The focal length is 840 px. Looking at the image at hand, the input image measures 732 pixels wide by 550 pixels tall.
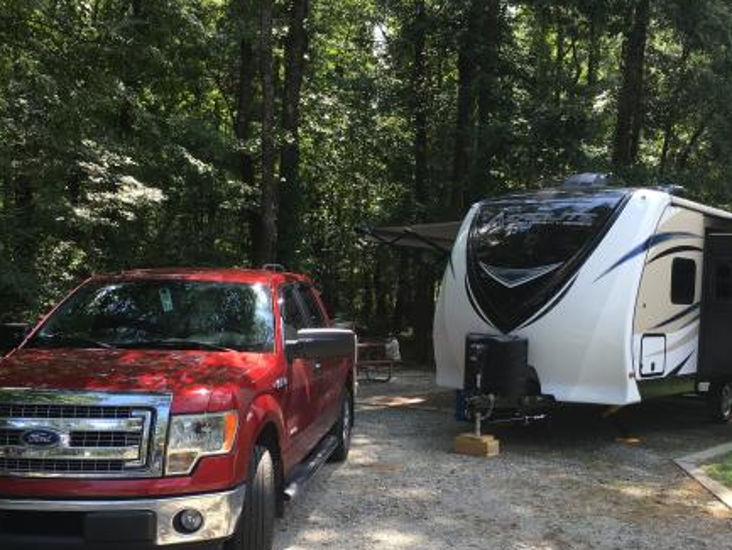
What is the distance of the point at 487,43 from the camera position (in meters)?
19.2

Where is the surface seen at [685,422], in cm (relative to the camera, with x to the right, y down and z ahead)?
(455, 210, 1185)

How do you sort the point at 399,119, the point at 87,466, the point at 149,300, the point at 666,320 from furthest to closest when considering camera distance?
the point at 399,119 → the point at 666,320 → the point at 149,300 → the point at 87,466

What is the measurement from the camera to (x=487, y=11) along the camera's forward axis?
19.2 m

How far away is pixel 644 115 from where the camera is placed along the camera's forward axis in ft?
63.1

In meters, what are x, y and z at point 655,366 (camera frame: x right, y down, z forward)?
(3.32, 1.05, 9.59)

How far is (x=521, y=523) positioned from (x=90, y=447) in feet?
11.5

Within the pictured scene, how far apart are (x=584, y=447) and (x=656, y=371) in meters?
1.21

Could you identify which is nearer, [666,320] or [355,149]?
[666,320]

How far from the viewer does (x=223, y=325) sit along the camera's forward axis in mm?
5770

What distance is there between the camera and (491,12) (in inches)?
753

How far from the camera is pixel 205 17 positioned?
1719 cm

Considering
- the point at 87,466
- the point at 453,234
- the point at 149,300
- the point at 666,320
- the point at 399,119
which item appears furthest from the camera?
the point at 399,119

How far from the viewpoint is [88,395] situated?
4.36 metres

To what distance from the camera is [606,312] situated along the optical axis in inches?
352

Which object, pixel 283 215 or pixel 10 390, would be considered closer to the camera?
pixel 10 390

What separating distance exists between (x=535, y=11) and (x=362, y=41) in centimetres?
700

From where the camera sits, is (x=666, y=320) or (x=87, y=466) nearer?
(x=87, y=466)

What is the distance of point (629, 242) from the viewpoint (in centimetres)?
914

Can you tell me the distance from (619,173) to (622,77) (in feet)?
9.33

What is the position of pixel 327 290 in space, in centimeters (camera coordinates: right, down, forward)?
(-126, 50, 2717)

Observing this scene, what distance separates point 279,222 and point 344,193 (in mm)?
9500

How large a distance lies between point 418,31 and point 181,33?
32.7 feet
